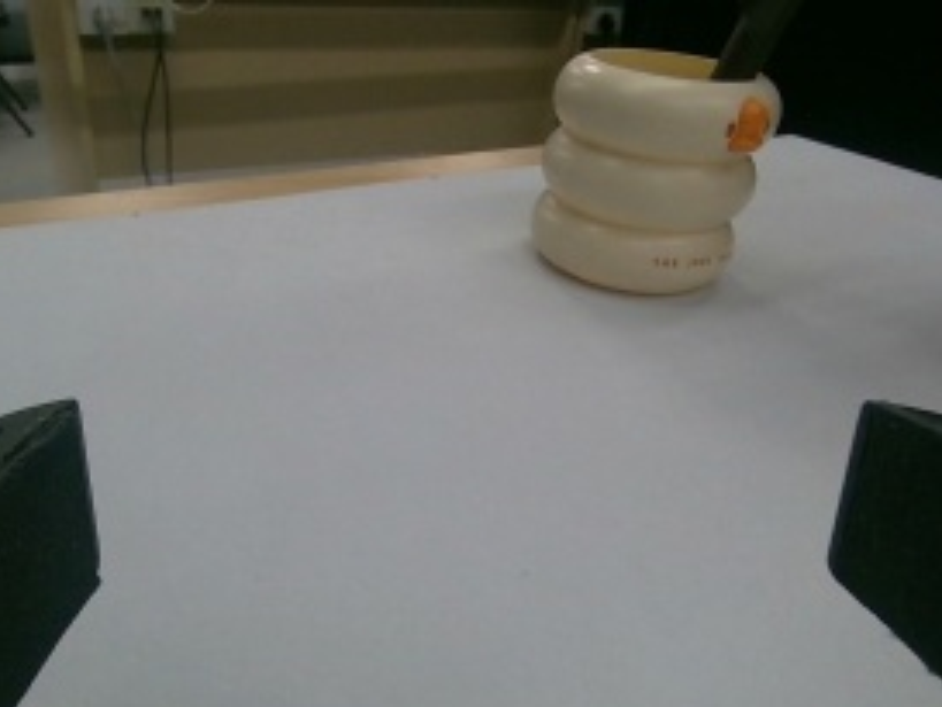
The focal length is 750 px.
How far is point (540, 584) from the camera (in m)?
0.209
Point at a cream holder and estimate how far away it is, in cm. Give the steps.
Pixel: (643, 163)
Edge pixels: (546, 151), (749, 191)
Size in pixels = √((749 − 546)² + (191 − 151)²) = 207 px
Physical size ≈ 9.5 cm
Distance from the camera = focal length × physical size ÷ size in pixels = 750 × 9.5 ÷ 207 = 34.4 cm
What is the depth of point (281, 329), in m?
0.318
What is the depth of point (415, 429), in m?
0.265
